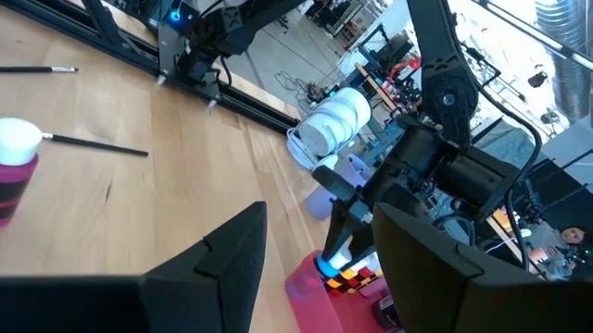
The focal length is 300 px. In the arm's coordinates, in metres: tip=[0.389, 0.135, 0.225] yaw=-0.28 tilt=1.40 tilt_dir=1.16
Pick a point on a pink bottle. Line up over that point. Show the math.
Pink bottle: at (21, 135)
Spot straight below the gripper: below the image
Offset right in the image ≈ -0.144 m
Offset up in the image ≈ 0.101 m
Image right, in the arm's axes = (cos(yaw), sin(yaw)) = (cos(-0.28), sin(-0.28)) = (0.961, -0.276)
Image up, in the arm's axes = (-sin(yaw), cos(yaw)) = (0.276, 0.961)
Move = offset right × image right + offset up × image up = -0.144 × (0.961, -0.276) + 0.101 × (0.276, 0.961) = (-0.111, 0.137) m
Goal = tip + move = (0.389, 0.135) + (-0.111, 0.137) = (0.278, 0.272) m
Length of the move = √((-0.111)² + 0.137²) = 0.176 m
Lined up before the move (within 0.02 m)? 0.176 ≥ 0.02, so no
